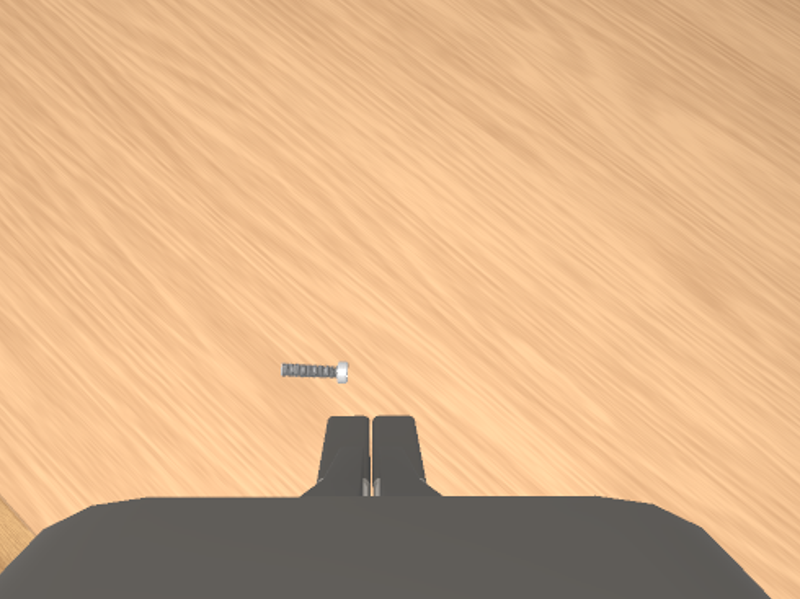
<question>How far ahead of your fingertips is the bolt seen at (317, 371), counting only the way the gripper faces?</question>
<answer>approx. 19.8 cm</answer>
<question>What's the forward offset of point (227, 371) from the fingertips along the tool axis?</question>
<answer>approx. 20.6 cm</answer>
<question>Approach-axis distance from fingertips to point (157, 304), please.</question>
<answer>approx. 22.6 cm</answer>
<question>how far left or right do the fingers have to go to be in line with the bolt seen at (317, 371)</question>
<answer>3.0 cm to the left</answer>
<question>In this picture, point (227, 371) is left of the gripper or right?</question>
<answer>left</answer>
